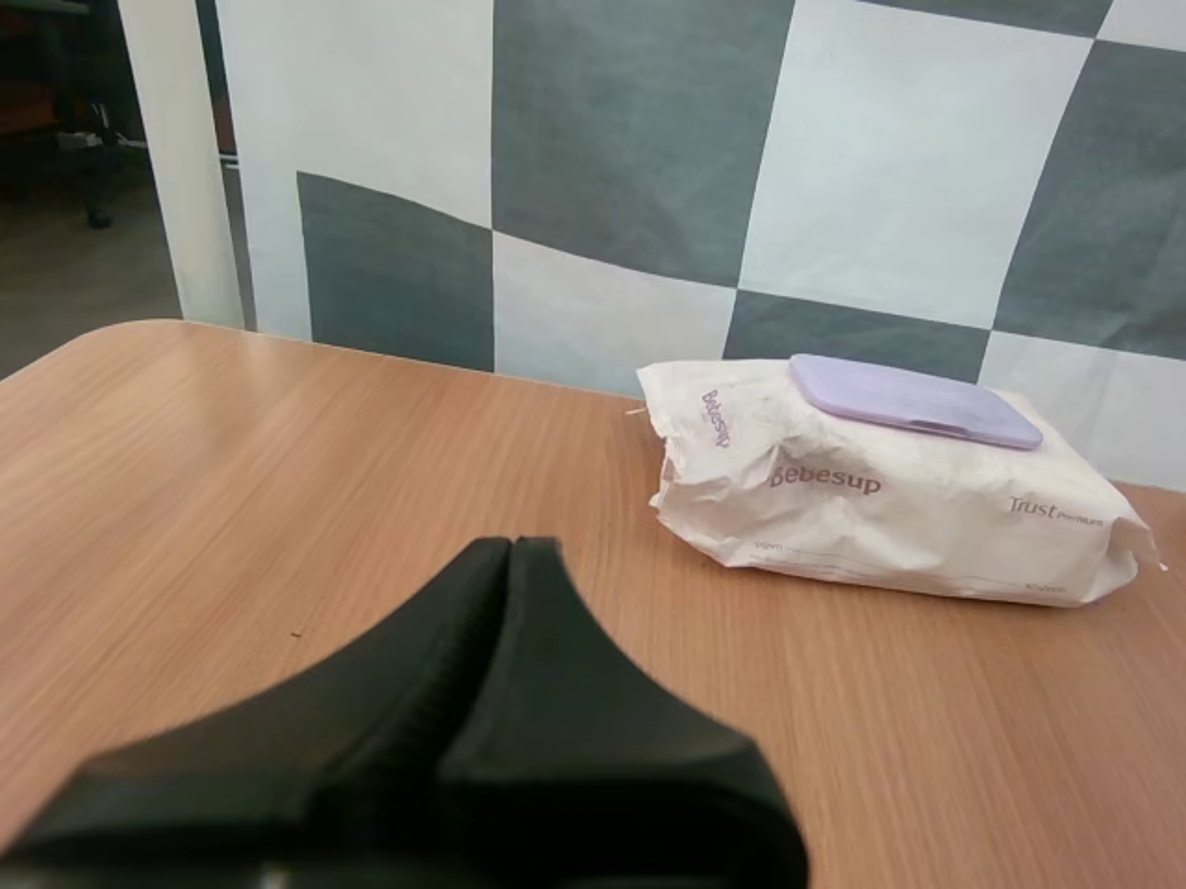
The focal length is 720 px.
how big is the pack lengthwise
roughly 20.0 centimetres
